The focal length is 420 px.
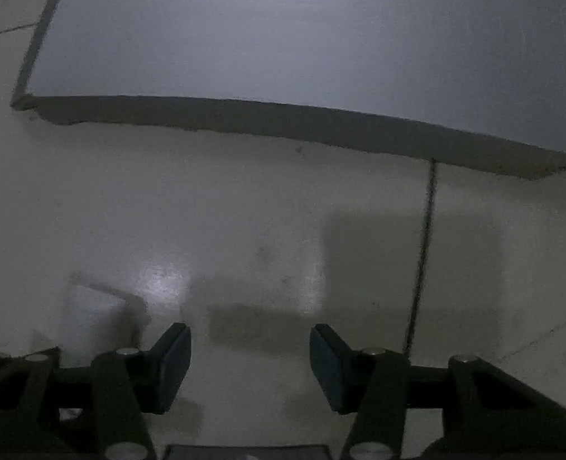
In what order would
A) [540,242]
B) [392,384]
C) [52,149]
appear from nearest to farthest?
[392,384], [540,242], [52,149]

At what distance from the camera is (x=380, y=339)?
0.24m

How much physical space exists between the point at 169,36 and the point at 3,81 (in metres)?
0.20

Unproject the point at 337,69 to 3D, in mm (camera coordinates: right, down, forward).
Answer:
(33, -93, 228)

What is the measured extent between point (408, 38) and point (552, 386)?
0.730ft

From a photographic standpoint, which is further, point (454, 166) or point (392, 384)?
point (454, 166)

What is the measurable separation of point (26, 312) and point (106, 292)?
82 millimetres

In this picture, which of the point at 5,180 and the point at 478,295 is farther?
the point at 5,180

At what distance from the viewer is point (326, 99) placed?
0.23 metres

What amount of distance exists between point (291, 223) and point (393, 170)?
0.07 meters

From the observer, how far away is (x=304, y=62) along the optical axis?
0.23 meters

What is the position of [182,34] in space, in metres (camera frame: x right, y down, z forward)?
(-0.066, -0.132, 0.254)

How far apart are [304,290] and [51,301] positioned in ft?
0.63

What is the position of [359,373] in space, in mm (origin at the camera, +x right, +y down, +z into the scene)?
(19, 35, 98)

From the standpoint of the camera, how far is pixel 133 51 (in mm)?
259

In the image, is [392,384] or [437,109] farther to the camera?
[437,109]

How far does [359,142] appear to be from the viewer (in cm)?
24.2

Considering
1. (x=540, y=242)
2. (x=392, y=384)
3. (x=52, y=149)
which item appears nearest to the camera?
(x=392, y=384)

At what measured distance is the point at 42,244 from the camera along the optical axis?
11.20 inches

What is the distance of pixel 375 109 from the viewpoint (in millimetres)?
220

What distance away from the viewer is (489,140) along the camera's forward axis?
208 millimetres

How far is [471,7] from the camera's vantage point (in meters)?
0.22

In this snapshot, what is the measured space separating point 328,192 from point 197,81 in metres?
0.11
